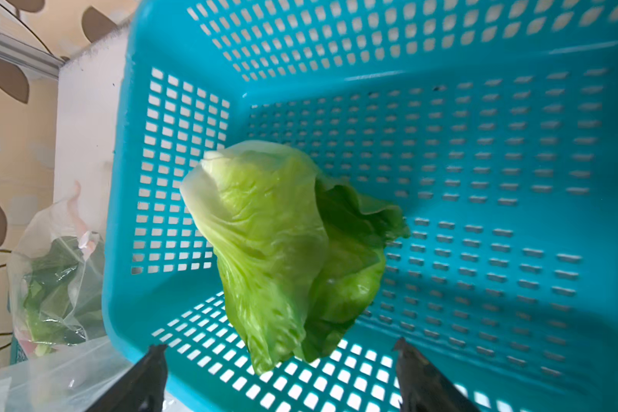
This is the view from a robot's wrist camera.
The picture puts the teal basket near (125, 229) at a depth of 218mm.
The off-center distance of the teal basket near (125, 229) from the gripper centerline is 129mm to the left.
